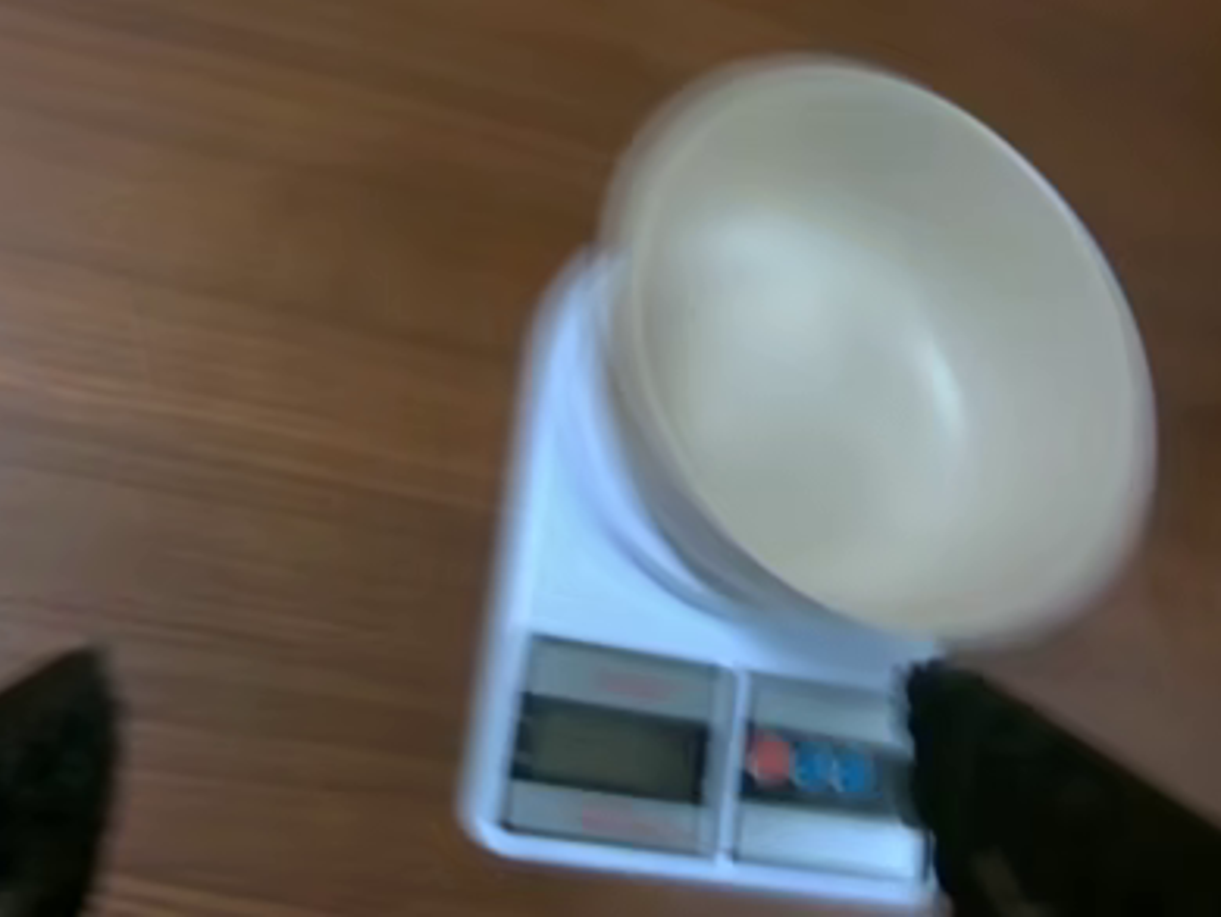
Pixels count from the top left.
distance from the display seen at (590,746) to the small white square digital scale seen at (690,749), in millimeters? Approximately 32 mm.
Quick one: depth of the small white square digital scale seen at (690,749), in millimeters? 307 mm, roughly.
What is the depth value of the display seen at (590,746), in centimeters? Approximately 30.0 cm.
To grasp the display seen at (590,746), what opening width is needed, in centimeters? Something like 2.2 cm.
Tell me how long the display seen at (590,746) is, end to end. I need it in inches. Probably 2.3 in.
